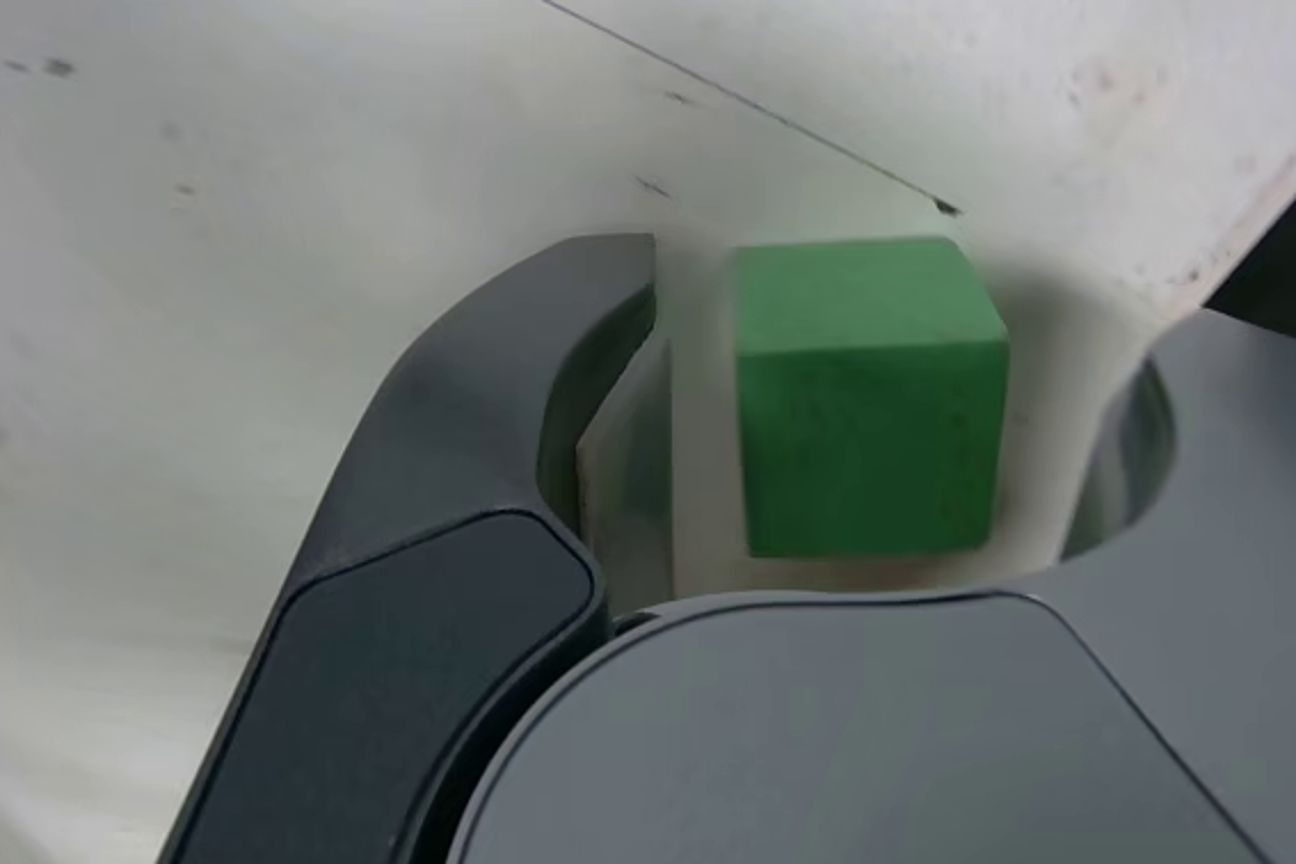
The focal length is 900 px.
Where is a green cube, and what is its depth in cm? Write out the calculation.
Position in the image: (869, 344)
Edges: (739, 401), (1004, 394)
Size in pixels = √((1004 − 739)² + (401 − 394)²) = 265 px
Real size ≈ 3.6 cm
Distance from the camera = focal length × real size ÷ size in pixels = 900 × 3.6 ÷ 265 = 12.2 cm
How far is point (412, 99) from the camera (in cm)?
15.1
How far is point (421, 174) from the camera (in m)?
0.16
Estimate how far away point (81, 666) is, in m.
0.23
